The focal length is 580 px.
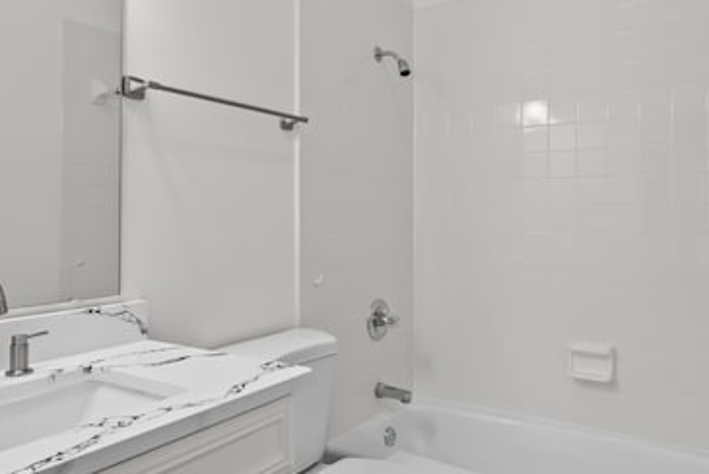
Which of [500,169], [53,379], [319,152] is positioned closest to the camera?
[53,379]

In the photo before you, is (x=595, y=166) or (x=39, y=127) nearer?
(x=39, y=127)

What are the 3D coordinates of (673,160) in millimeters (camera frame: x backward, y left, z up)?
(-2142, -1156, 283)

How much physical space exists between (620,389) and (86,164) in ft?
6.64

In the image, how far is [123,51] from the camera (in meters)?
1.40

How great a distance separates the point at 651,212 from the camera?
2184 millimetres

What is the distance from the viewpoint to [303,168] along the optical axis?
6.60 feet

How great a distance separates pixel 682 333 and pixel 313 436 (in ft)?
4.54

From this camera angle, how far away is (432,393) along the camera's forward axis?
2.67 m

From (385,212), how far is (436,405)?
2.86 feet

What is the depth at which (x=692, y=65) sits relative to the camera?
82.4 inches

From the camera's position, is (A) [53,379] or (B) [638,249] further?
(B) [638,249]

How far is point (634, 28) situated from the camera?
7.18ft

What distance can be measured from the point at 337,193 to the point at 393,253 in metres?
0.49

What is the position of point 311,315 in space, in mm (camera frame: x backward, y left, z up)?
(-2053, 152, -272)

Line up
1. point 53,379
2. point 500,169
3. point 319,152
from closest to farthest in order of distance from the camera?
point 53,379 < point 319,152 < point 500,169

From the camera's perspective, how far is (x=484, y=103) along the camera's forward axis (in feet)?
8.23

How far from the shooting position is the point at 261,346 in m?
1.69

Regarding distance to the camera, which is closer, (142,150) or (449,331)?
(142,150)

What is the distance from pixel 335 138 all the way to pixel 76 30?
1.03 m

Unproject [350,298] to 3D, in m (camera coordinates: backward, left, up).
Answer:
(-2.25, 0.02, -0.23)

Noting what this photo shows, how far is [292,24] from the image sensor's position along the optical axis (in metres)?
1.96

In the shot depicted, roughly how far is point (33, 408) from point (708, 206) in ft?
7.02
